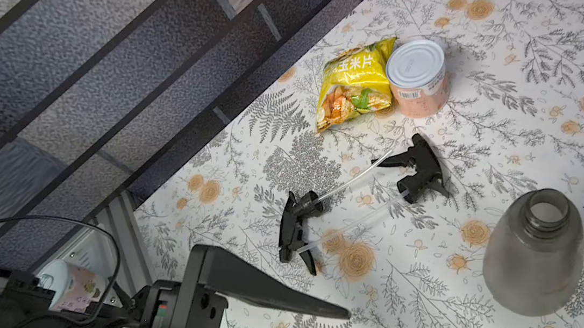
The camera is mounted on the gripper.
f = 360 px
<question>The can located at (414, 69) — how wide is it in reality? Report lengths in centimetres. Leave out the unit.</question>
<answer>7.0</answer>
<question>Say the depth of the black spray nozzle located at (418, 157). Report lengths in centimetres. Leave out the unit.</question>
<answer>45.5</answer>
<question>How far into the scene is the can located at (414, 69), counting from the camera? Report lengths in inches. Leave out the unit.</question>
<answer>18.1</answer>
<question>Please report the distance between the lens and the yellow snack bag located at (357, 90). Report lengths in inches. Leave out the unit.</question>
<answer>19.9</answer>
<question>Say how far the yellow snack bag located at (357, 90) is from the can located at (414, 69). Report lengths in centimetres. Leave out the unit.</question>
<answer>8.4</answer>
